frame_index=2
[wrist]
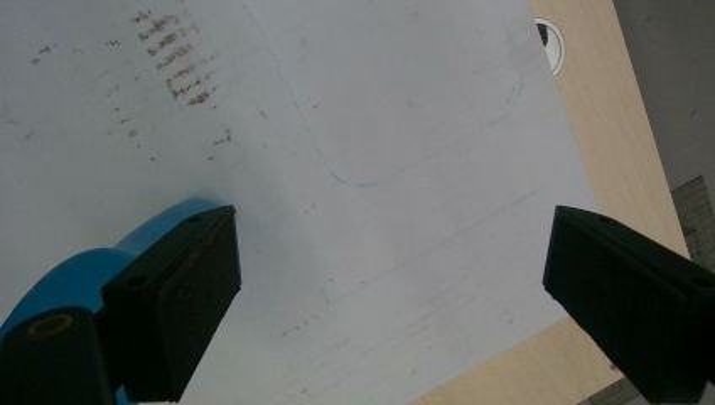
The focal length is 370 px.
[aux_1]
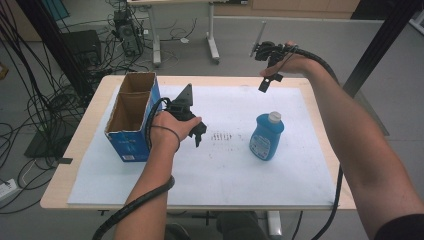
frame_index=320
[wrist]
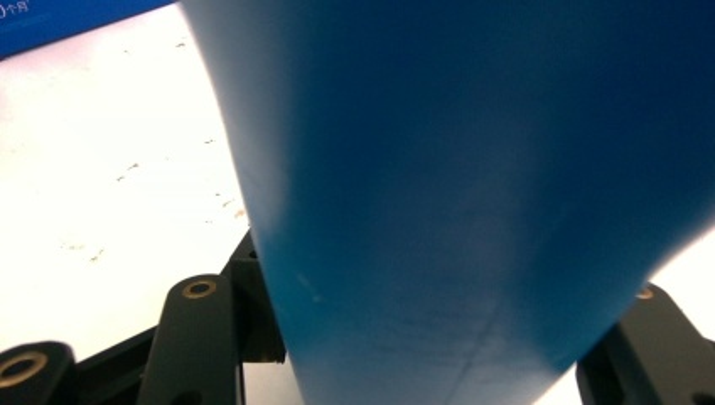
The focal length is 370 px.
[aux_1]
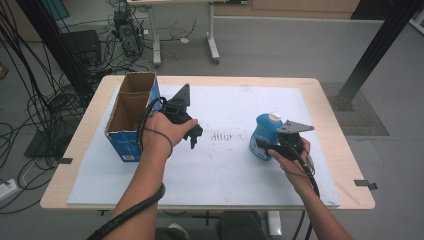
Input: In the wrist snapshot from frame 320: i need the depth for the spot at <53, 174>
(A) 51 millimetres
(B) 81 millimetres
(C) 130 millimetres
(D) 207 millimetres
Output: (D)
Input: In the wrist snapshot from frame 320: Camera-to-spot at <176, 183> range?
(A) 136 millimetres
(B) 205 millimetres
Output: (B)
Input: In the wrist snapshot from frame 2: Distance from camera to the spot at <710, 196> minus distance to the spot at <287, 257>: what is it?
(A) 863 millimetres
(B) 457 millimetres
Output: (A)
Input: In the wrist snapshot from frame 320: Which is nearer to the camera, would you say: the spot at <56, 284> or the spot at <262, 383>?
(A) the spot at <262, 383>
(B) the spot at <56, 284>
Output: (A)
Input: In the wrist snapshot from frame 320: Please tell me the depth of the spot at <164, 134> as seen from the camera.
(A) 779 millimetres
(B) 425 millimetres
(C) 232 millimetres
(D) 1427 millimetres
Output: (C)
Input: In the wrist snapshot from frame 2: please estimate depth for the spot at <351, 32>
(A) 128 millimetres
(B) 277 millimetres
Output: (B)
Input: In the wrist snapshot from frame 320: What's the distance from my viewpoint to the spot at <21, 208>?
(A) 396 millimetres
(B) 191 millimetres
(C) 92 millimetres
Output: (B)
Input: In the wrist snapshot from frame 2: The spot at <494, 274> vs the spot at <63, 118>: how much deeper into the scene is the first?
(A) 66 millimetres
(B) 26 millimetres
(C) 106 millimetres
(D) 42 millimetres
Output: (A)
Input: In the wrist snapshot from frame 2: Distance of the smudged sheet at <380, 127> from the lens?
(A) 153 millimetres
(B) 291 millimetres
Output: (B)
